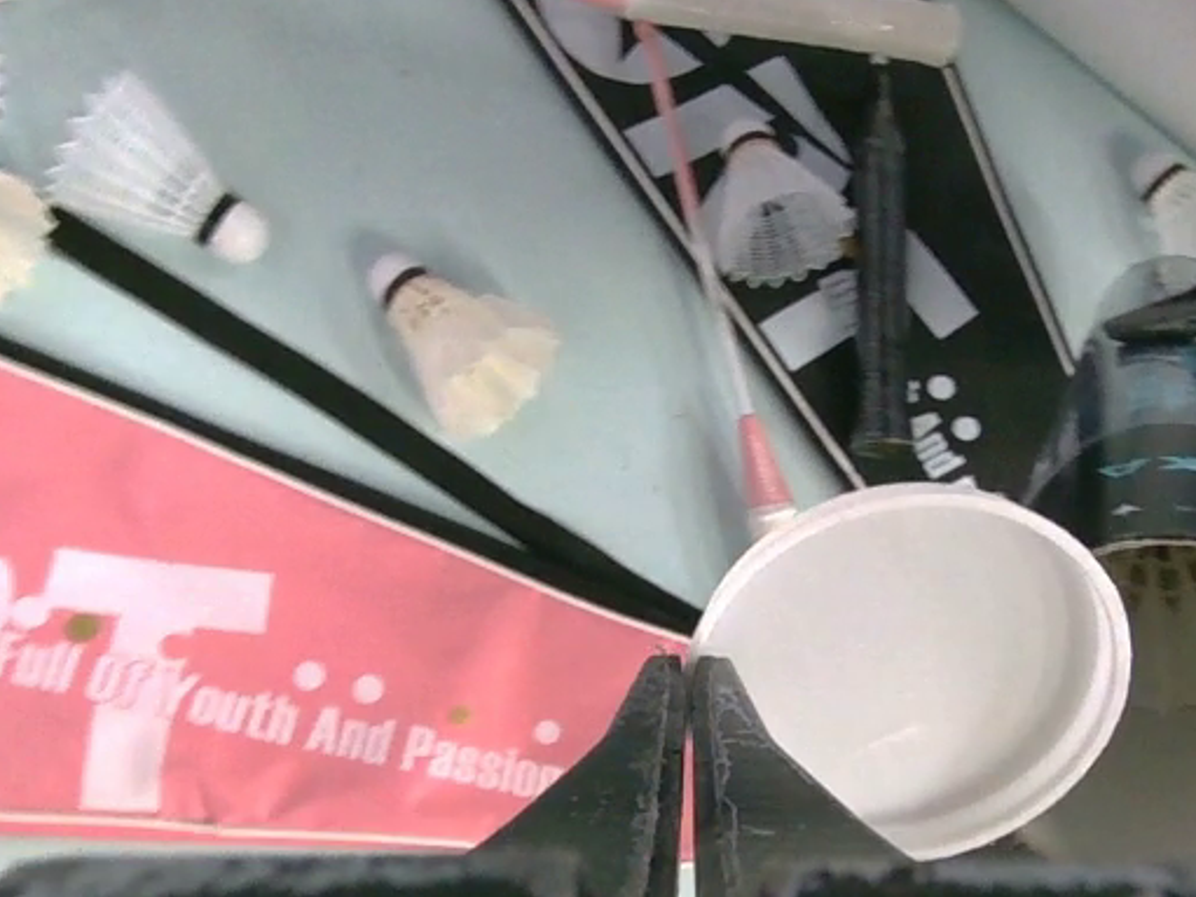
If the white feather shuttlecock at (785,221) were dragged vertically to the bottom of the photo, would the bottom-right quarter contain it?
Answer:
yes
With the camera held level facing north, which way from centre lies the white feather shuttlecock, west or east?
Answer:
east
